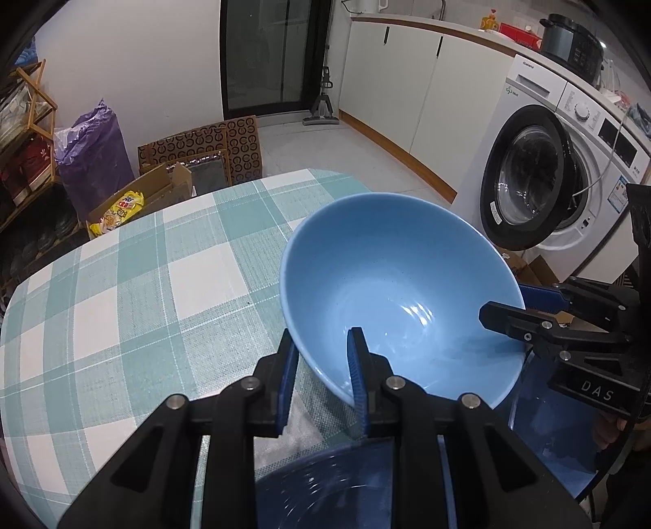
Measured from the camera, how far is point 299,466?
0.275 ft

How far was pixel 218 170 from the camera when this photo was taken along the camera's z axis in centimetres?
82.8

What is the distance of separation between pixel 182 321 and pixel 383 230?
20.0 cm

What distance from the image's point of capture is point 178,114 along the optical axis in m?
0.683

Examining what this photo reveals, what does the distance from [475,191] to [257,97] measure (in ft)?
4.721

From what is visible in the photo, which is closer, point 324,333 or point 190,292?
point 324,333

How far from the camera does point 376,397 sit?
0.075 metres

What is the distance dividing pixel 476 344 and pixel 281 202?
0.277 metres

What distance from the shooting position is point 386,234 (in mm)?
204

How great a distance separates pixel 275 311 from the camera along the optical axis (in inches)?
8.86

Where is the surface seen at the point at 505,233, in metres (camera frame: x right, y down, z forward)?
(0.549, -0.111, 0.600)

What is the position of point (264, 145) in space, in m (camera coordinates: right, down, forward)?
(-0.350, -0.741, 1.324)

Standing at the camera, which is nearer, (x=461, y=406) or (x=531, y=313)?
(x=461, y=406)

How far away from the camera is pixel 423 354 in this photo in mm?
187

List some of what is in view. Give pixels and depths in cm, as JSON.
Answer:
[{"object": "checked worktop", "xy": [143, 277], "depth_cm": 22.7}, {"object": "light blue bowl", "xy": [399, 293], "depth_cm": 21.5}]

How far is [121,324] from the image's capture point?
0.626 feet

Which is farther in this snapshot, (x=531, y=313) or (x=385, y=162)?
(x=385, y=162)

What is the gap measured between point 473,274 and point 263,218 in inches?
9.41
